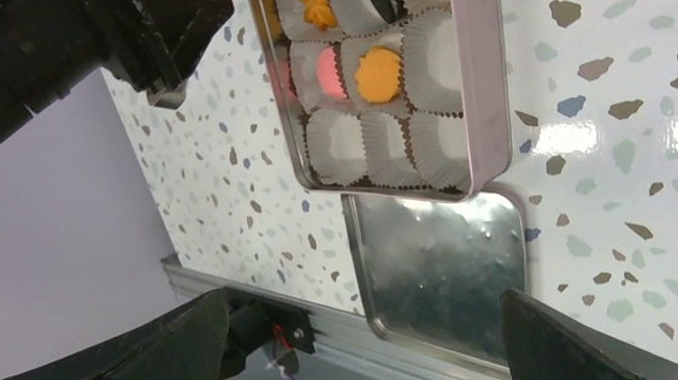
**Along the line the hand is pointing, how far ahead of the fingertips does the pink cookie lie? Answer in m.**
0.293

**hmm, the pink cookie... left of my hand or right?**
left

